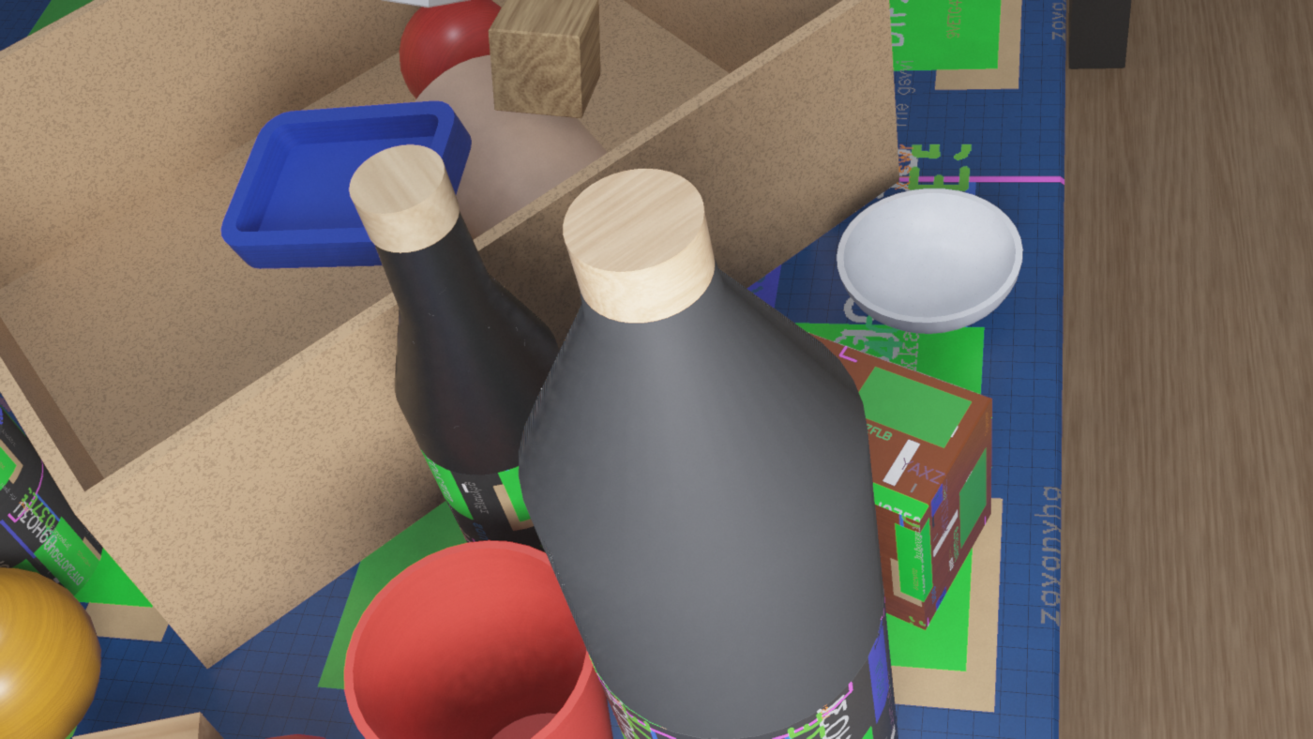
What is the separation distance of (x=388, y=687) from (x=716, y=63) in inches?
16.96

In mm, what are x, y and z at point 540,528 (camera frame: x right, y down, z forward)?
(-28, 39, 357)

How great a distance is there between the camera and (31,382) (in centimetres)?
66.9

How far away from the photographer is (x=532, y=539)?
0.55m

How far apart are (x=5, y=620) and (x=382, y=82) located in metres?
0.40

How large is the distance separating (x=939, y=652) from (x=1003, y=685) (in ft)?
0.09

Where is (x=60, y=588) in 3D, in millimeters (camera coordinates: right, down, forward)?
(-245, 90, 605)

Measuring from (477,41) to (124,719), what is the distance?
377 mm

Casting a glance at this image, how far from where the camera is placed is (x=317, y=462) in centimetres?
59.7

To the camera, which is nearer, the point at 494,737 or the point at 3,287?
the point at 494,737

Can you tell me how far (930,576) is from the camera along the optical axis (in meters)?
0.56

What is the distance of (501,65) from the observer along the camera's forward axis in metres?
0.67

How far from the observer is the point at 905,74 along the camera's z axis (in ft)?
2.59

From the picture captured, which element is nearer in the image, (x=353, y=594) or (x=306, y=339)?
(x=353, y=594)

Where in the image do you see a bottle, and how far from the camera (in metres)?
[455, 343], 0.484 metres

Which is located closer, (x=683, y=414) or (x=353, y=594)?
(x=683, y=414)

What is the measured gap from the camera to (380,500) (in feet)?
2.08

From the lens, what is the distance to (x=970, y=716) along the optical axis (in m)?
0.56
